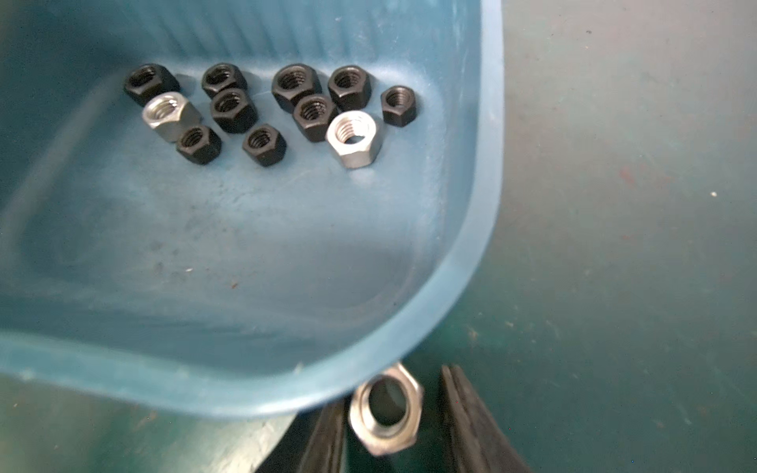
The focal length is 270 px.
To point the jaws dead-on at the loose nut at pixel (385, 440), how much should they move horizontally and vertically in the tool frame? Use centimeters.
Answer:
Left by 0.0 cm, then down by 0.4 cm
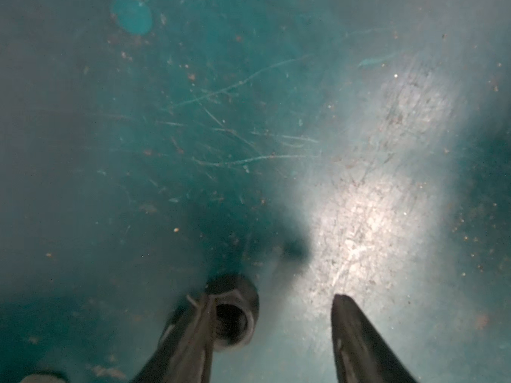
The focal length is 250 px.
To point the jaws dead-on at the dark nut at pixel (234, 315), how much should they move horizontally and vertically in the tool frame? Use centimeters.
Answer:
Left by 1.7 cm, then down by 1.0 cm
